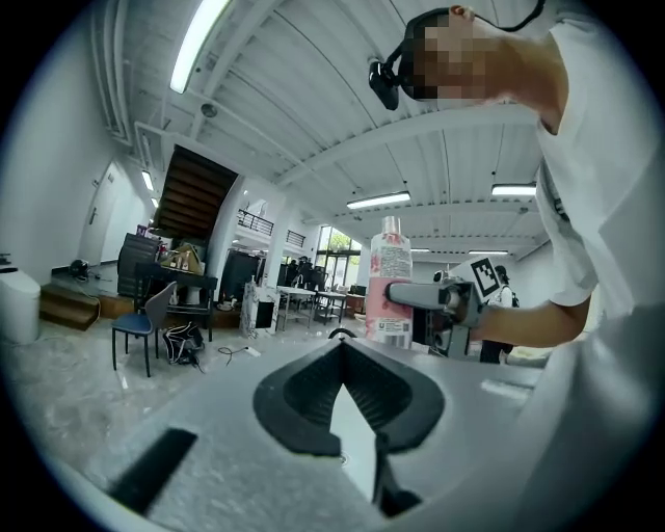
What distance separates the spot at pixel (423,201) from the spot at pixel (260,347), in metres? Answer in a sentence. Answer: The spot at pixel (260,347) lies at a distance from the spot at pixel (423,201) of about 3.81 m.
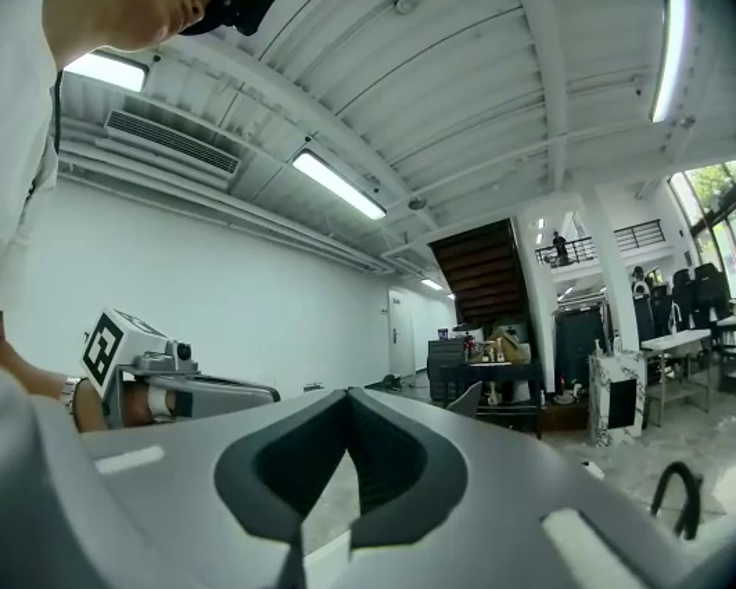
What distance separates the spot at pixel (219,288) from the spot at pixel (337,333), in metres? Answer in a sentence. Answer: The spot at pixel (337,333) lies at a distance from the spot at pixel (219,288) of about 1.89 m.
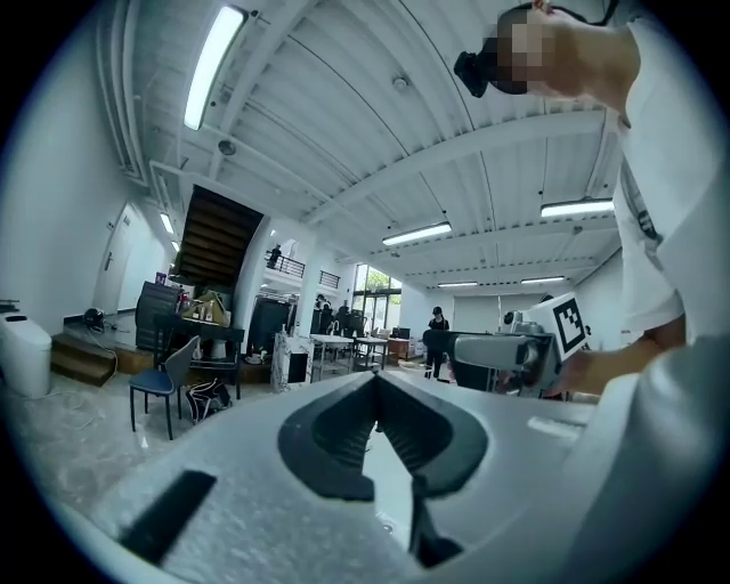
What distance separates the spot at pixel (525,272) from the spot at pixel (319,140), in metres? Answer in a sentence. Answer: The spot at pixel (319,140) lies at a distance from the spot at pixel (525,272) of about 5.13 m.
